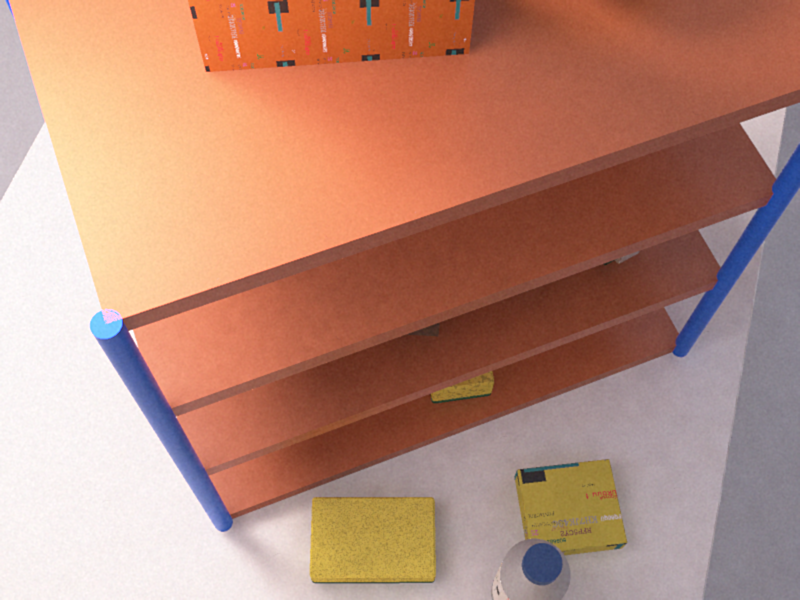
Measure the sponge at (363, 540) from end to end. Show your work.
True size ~ 10.8 cm
Edge pixels: (311, 540), (434, 540)
Apparent size = 434 - 311 = 123 px
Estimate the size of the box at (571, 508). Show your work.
True size ~ 8.8 cm
Edge pixels: (521, 514), (618, 503)
Apparent size = sqrt((618 - 521)**2 + (514 - 503)**2) = 98 px
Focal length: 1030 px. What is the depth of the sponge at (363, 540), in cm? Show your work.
Distance = focal length * true size / apparent size = 1030 * 10.8 / 123 = 90.4 cm
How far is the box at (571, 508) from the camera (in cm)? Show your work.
Distance = focal length * true size / apparent size = 1030 * 8.8 / 98 = 92.5 cm
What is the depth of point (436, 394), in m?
0.945
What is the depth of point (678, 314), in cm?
102.9
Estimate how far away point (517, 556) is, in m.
0.814
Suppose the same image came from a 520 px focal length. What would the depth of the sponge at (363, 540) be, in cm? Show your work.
Distance = focal length * true size / apparent size = 520 * 10.8 / 123 = 45.7 cm
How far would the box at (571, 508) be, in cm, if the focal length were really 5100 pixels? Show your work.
Distance = focal length * true size / apparent size = 5100 * 8.8 / 98 = 458.0 cm
